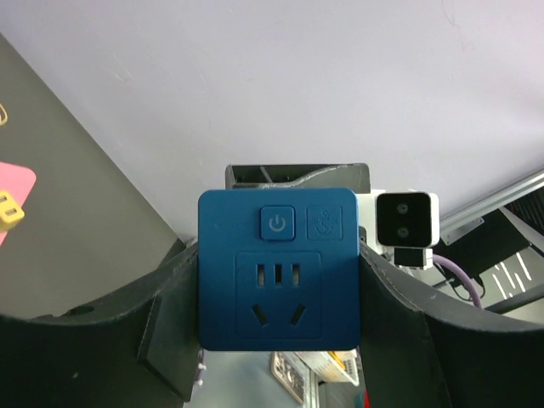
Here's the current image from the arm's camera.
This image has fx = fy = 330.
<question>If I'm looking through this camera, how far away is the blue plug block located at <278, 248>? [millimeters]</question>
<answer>119 millimeters</answer>
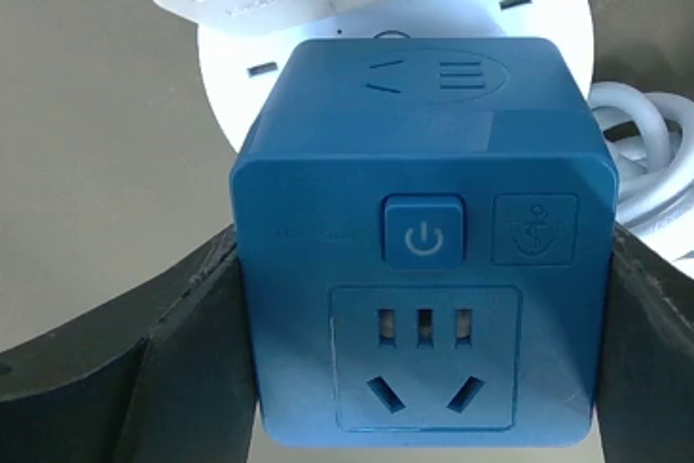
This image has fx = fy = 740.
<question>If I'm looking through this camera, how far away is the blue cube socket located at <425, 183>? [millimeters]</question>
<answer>110 millimeters</answer>
